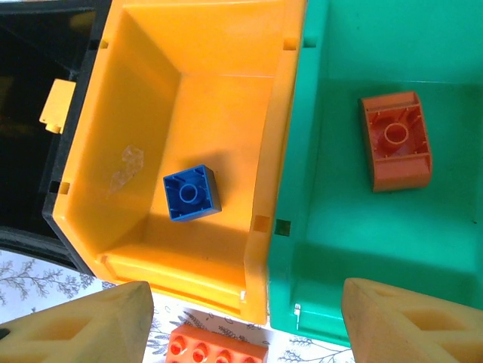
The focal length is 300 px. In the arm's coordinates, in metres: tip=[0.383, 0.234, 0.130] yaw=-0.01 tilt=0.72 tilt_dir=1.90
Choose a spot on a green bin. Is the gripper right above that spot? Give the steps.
Green bin: at (355, 235)
Where the gripper would land: (271, 281)
Offset right in the picture ≈ 0.043 m
Offset up in the picture ≈ 0.022 m
Picture right, in the arm's axes = (cos(yaw), sin(yaw)) = (cos(-0.01), sin(-0.01)) = (1.000, -0.010)
Picture up, in the arm's axes = (-sin(yaw), cos(yaw)) = (0.010, 1.000)
Move = offset right · picture right + offset up · picture up = 0.043 · (1.000, -0.010) + 0.022 · (0.010, 1.000) = (0.043, 0.022) m
New position = tip + move = (0.383, 0.234) + (0.043, 0.022) = (0.426, 0.256) m
Distance to move = √(0.043² + 0.022²) = 0.048 m
Lined up (within 0.02 m)? 0.048 ≥ 0.02, so no
